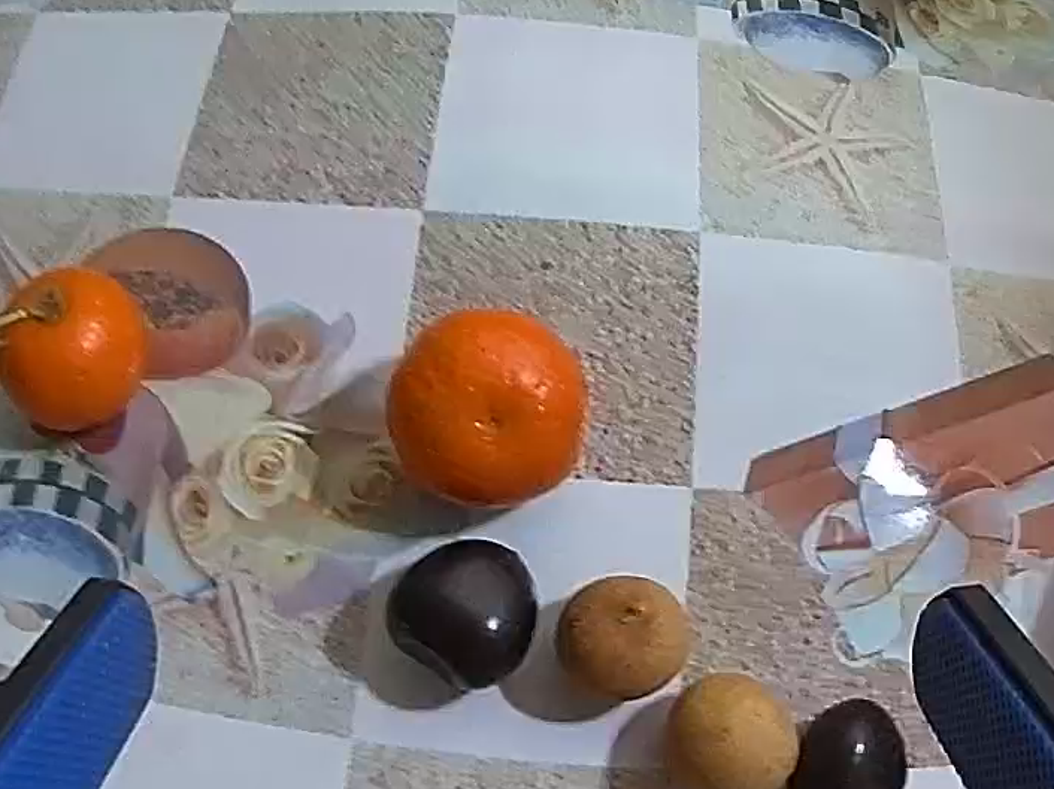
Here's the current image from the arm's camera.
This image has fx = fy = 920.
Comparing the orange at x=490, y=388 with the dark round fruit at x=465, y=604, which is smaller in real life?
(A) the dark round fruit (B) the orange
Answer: A
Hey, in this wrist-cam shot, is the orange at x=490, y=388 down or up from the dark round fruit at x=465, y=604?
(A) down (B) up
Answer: B
